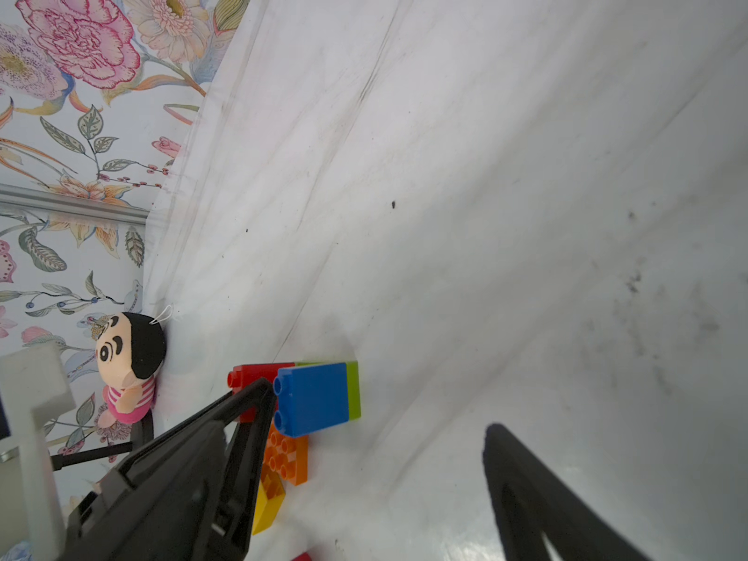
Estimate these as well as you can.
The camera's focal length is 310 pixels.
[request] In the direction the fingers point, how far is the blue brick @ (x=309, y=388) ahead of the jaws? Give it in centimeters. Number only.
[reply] 5.6
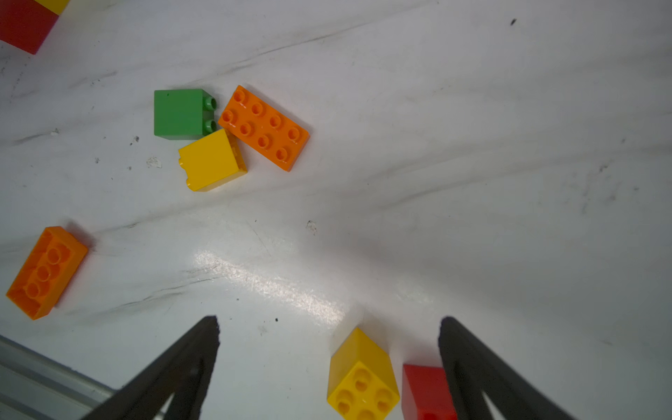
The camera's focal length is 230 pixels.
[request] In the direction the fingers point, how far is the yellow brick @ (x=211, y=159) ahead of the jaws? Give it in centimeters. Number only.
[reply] 10.4
